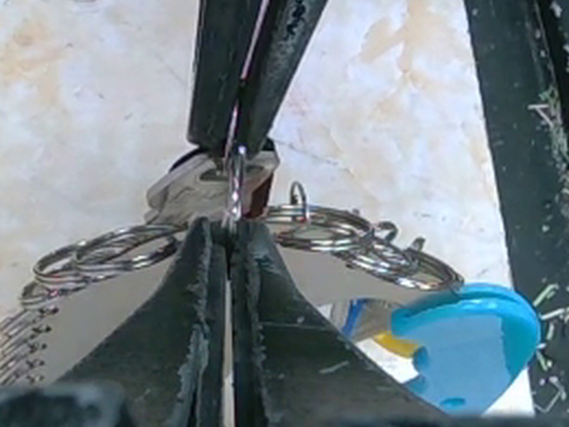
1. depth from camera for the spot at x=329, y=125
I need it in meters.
0.371 meters
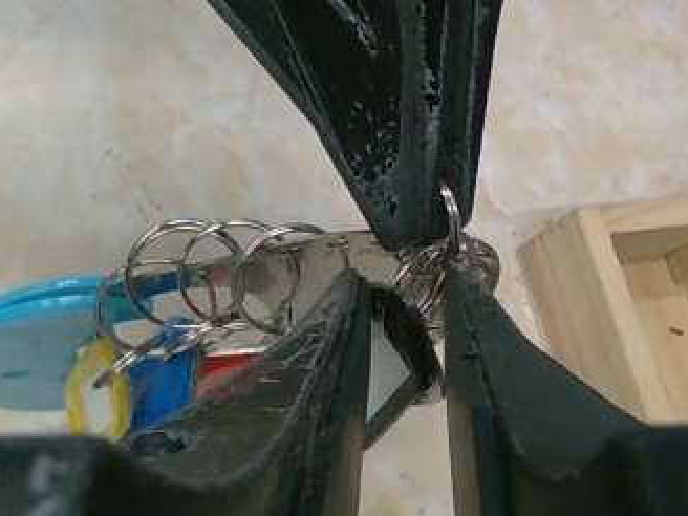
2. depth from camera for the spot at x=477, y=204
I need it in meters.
0.405 meters
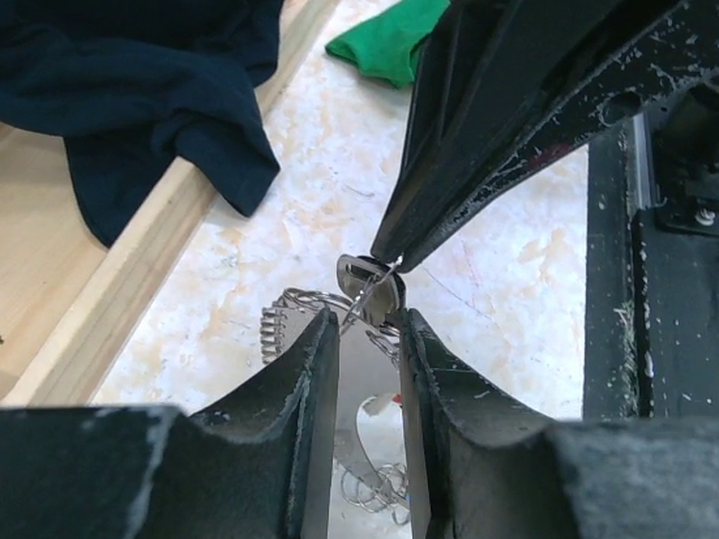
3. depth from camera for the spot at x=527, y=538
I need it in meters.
0.037 meters
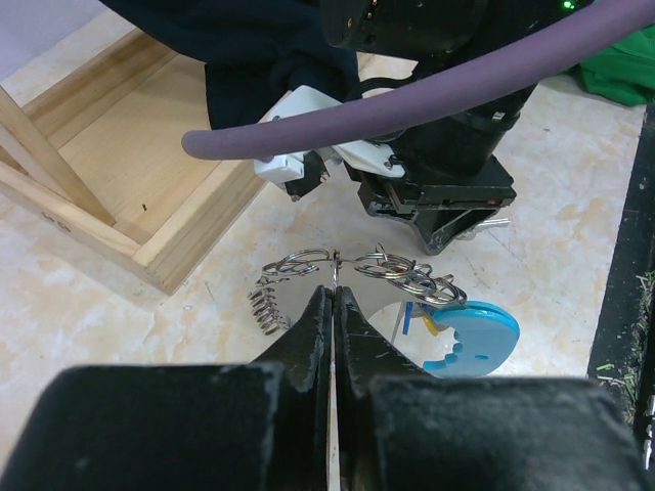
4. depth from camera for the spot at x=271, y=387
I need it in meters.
0.036 meters
